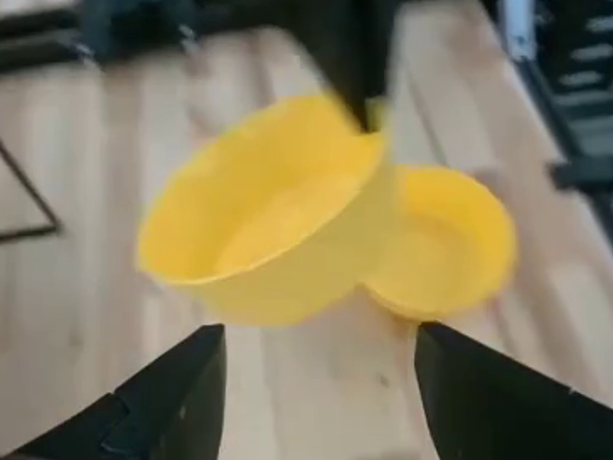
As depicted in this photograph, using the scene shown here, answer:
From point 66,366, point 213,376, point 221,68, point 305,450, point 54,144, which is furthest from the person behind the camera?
point 221,68

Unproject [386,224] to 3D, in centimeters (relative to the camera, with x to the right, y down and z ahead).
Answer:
(3.2, -0.2, 22.1)

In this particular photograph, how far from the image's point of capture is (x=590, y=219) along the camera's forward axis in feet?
1.462

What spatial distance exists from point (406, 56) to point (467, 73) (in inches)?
2.43

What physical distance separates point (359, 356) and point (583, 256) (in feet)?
0.627

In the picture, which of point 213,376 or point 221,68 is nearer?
point 213,376

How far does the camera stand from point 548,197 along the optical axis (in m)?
0.458

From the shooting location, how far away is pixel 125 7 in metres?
0.557

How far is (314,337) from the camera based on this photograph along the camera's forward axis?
15.80 inches

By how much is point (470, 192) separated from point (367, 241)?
23.1 cm

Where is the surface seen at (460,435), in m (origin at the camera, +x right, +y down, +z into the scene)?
(0.025, 0.033, 0.087)

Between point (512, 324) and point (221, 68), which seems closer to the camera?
point (512, 324)

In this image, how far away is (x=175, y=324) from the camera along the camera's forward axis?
41.2 cm

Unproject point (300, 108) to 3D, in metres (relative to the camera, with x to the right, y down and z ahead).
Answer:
(-0.003, -0.058, 0.265)

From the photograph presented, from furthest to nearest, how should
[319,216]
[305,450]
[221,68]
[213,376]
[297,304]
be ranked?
1. [221,68]
2. [305,450]
3. [319,216]
4. [297,304]
5. [213,376]

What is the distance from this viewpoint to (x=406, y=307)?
370 millimetres

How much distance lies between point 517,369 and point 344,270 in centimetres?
12.2

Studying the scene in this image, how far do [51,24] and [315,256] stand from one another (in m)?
0.544

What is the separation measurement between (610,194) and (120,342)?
410 mm

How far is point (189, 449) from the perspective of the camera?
7.5 cm

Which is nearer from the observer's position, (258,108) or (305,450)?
(305,450)

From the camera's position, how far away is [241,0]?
0.581m

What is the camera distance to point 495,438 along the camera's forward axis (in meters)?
0.077
